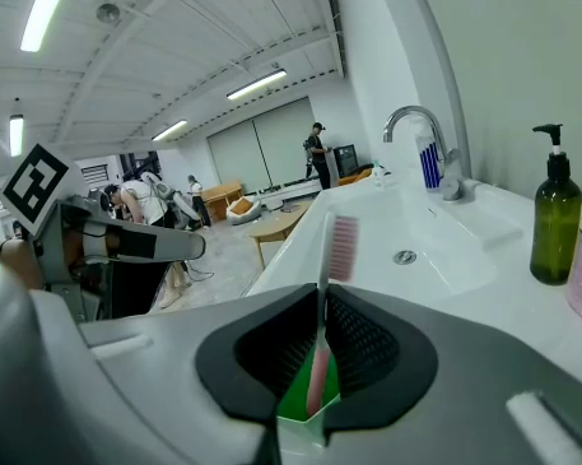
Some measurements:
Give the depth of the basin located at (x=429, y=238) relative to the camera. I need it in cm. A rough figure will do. Estimated at 44 centimeters.
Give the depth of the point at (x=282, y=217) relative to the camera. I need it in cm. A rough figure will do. Estimated at 218 centimeters.
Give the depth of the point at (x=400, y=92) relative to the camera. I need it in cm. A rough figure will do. Estimated at 65 centimeters.
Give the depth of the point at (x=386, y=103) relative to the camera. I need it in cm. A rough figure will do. Estimated at 97 centimeters.
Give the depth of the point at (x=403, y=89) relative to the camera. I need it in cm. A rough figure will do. Estimated at 60 centimeters.
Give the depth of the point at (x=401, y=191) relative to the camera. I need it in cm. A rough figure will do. Estimated at 66 centimeters.
